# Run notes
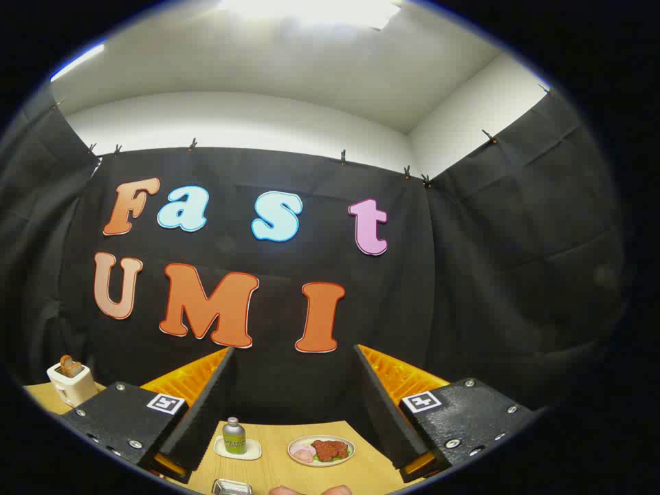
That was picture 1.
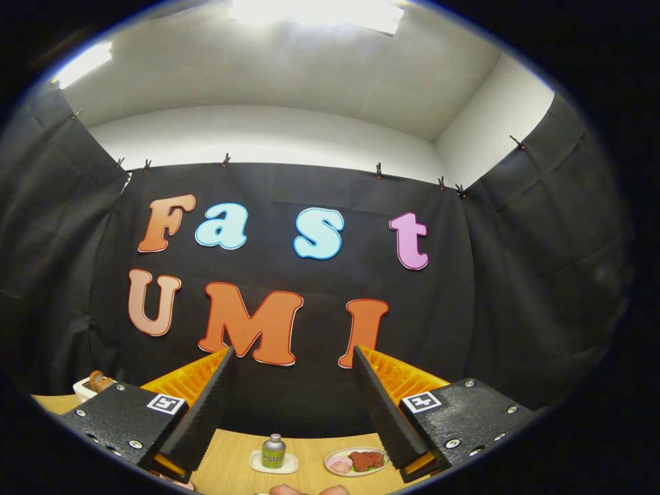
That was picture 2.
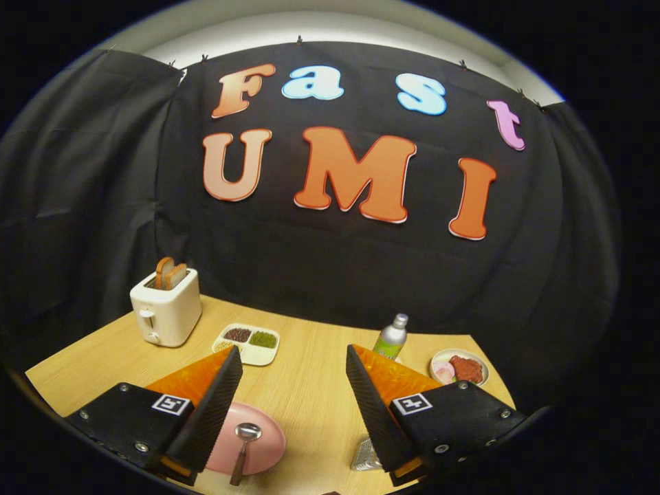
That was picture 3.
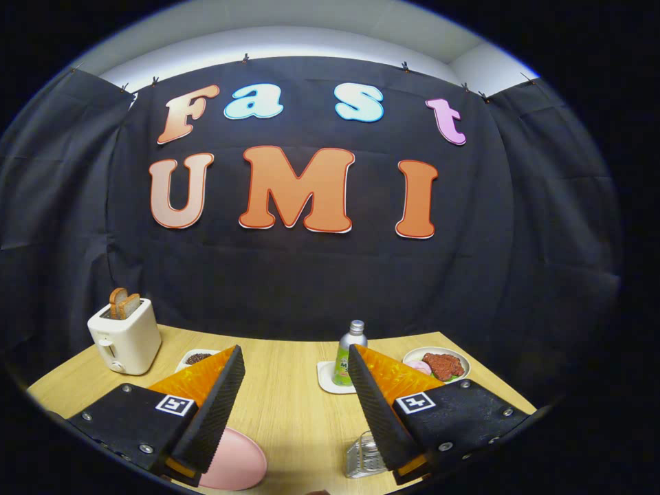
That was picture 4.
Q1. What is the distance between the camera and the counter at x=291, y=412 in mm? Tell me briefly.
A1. Approximately 328 millimetres.

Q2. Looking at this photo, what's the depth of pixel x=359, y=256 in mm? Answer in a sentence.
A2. I'd estimate 712 millimetres.

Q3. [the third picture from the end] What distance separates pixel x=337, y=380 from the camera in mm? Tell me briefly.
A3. Around 649 millimetres.

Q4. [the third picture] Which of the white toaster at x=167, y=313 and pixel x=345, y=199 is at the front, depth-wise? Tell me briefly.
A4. Closer: the white toaster at x=167, y=313

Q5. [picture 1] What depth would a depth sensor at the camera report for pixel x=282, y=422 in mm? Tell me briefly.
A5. 588 millimetres or so.

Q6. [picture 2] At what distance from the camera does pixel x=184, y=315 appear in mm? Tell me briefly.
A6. 660 millimetres or so.

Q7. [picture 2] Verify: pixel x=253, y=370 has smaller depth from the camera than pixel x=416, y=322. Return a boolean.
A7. True

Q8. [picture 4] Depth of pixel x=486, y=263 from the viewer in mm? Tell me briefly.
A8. Somewhere near 752 millimetres.

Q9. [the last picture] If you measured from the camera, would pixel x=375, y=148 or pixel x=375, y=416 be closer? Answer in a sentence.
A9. The nearer one is pixel x=375, y=416.

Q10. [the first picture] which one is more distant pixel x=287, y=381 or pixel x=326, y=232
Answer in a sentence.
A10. I'd go with pixel x=326, y=232.

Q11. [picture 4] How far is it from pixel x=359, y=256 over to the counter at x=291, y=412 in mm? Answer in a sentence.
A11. The distance is about 538 millimetres.

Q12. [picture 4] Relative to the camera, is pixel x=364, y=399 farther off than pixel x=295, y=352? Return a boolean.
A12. False

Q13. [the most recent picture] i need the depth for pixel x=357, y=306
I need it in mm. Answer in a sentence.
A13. That's 737 millimetres.

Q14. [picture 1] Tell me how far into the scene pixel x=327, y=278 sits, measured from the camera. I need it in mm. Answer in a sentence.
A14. I'd estimate 808 millimetres.

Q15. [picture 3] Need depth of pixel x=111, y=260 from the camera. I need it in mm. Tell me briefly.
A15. Roughly 617 millimetres.

